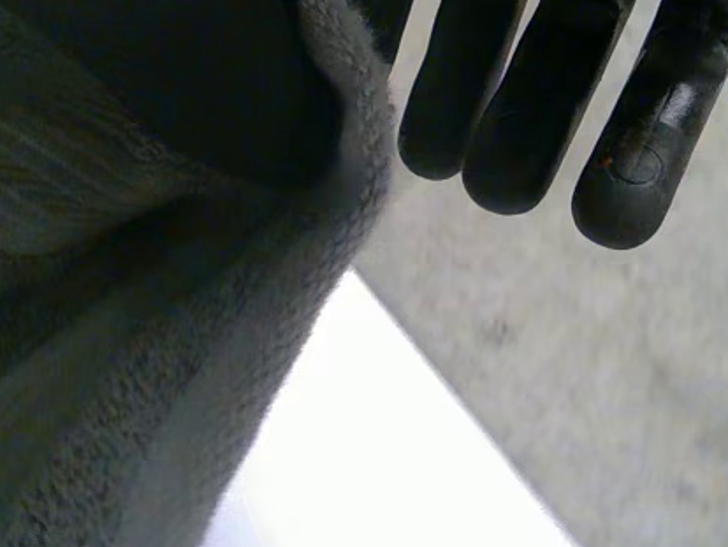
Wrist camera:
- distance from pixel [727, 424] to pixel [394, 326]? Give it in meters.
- The distance of pixel [727, 424] from pixel [394, 326] is about 0.297 meters.
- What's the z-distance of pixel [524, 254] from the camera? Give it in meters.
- In camera coordinates, pixel [524, 254] has a depth of 0.615 meters.
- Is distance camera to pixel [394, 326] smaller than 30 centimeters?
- no
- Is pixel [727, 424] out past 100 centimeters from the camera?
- no
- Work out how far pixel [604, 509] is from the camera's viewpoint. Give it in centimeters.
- From where the picture was taken, pixel [604, 509] is about 60.5 centimeters away.
